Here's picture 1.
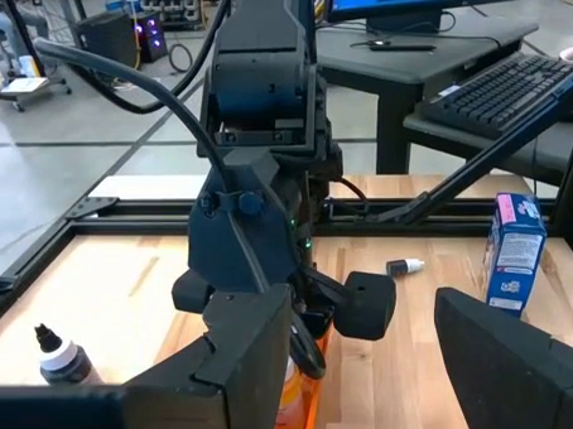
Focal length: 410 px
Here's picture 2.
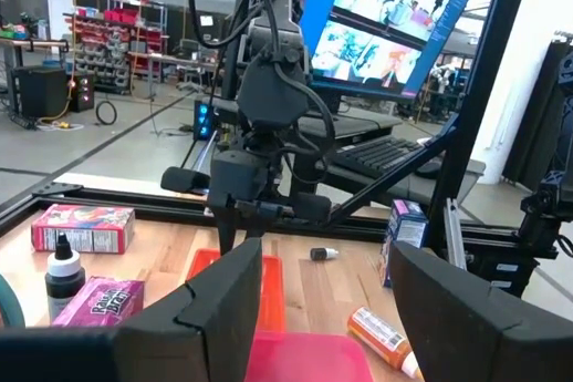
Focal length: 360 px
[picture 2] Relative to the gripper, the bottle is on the left.
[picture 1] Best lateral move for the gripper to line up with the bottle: left.
